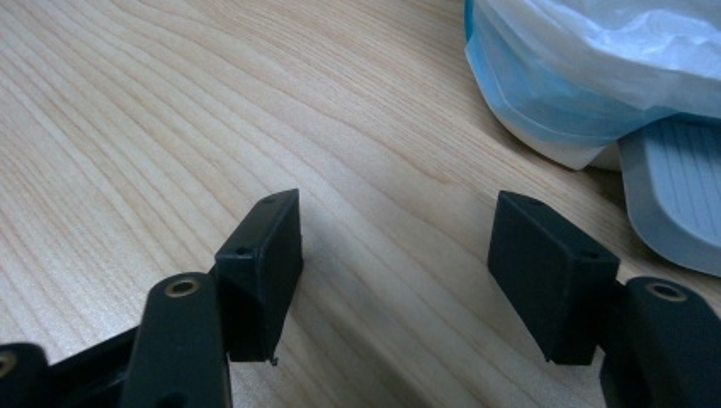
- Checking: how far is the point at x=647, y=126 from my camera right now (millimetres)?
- Depth: 94 mm.
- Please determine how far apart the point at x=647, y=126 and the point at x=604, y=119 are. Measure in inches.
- About 0.7 in.
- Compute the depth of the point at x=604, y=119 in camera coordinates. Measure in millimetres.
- 86 mm, roughly.
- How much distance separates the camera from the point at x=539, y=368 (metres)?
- Maybe 0.093 m.
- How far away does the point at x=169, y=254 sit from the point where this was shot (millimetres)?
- About 109 mm.
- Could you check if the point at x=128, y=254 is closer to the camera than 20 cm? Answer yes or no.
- yes
